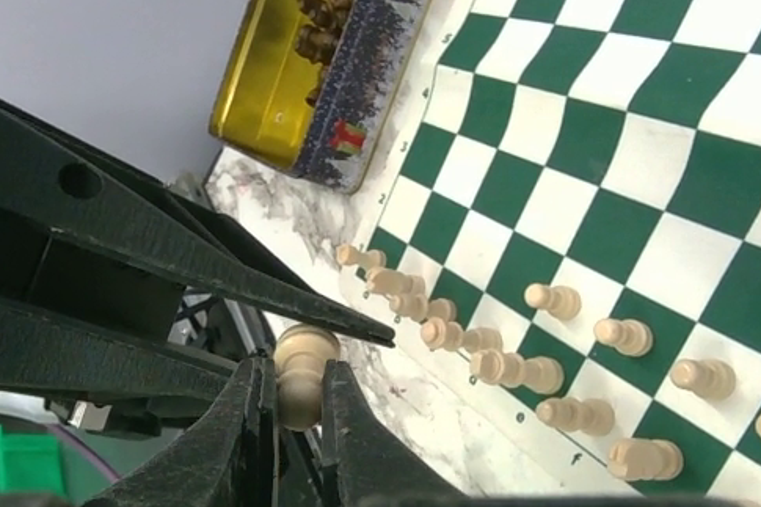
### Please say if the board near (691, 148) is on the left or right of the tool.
right

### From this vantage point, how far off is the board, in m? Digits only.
0.293

